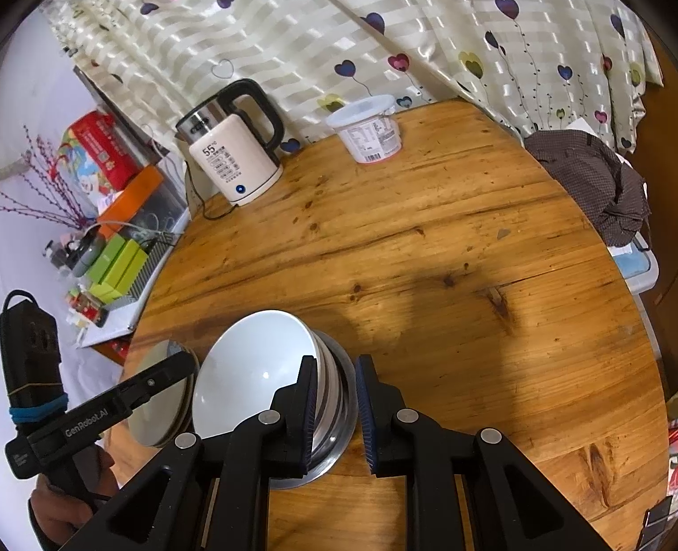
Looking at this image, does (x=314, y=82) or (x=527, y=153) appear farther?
(x=314, y=82)

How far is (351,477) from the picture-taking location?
0.159m

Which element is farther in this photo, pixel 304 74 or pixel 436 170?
pixel 304 74

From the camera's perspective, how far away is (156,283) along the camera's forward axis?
1.779 ft

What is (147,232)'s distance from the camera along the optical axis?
676 mm

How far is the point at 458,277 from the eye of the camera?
22.5 cm

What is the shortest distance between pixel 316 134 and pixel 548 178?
0.518 m

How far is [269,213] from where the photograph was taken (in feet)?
1.514

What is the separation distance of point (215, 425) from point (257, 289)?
0.216 metres

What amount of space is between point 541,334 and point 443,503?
0.177m

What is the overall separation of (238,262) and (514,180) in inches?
15.87

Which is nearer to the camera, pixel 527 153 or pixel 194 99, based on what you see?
pixel 527 153

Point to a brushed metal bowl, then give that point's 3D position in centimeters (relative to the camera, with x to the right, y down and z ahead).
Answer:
[334, 439], at (-0.2, 9.5, 13.8)

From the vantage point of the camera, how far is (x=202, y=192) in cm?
69.9

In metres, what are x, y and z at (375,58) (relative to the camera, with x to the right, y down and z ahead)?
(0.086, -0.499, 0.477)

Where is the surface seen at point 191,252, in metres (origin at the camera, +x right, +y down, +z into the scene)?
(-0.322, -0.055, 0.536)

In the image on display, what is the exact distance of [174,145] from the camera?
1.807 feet

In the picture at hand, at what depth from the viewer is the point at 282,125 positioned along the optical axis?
0.489 m
